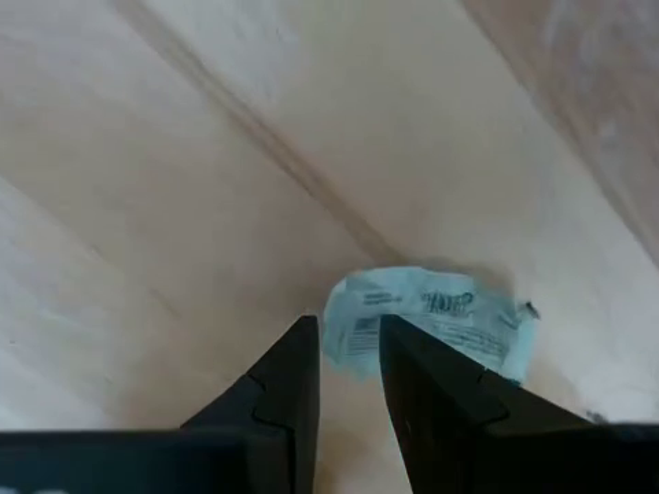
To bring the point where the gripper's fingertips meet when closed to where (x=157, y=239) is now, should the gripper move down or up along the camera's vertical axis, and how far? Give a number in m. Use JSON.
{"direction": "up", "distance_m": 0.022}

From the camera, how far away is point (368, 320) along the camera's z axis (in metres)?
0.118

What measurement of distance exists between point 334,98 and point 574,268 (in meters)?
0.076

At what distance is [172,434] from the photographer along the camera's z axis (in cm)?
3.5

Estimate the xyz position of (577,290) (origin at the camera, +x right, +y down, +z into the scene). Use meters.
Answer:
(0.066, 0.012, 0.122)

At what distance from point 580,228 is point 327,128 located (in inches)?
2.67

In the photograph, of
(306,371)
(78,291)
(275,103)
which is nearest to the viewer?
(306,371)

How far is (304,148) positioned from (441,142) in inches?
1.23

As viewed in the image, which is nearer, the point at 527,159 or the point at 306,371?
the point at 306,371

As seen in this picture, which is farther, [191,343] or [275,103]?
[191,343]

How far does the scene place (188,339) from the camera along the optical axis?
12.6 cm

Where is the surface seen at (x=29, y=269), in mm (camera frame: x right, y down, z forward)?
(-81, 6, 114)

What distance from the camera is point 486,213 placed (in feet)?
0.364

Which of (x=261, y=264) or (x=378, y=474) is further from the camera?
(x=378, y=474)

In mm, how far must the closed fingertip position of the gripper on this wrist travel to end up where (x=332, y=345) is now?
15

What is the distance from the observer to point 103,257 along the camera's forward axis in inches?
4.46

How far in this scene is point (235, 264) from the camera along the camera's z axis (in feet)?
0.378

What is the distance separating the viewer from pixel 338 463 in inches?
5.97

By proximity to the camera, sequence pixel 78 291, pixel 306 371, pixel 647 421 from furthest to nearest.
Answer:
pixel 647 421
pixel 78 291
pixel 306 371

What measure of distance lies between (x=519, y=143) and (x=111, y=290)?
0.359ft

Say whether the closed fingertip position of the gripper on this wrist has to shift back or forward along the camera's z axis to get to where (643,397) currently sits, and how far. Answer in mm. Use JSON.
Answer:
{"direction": "forward", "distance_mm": 31}

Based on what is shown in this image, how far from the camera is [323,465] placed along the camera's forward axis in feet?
0.497

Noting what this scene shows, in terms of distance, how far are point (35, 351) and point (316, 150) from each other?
104 millimetres

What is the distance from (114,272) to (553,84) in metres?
0.115

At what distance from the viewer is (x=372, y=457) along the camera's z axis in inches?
5.93

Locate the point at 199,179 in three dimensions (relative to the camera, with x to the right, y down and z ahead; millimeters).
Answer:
(-31, -16, 105)

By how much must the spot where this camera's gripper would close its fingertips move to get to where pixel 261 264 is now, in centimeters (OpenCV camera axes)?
(-2.2, -1.6, 0.6)
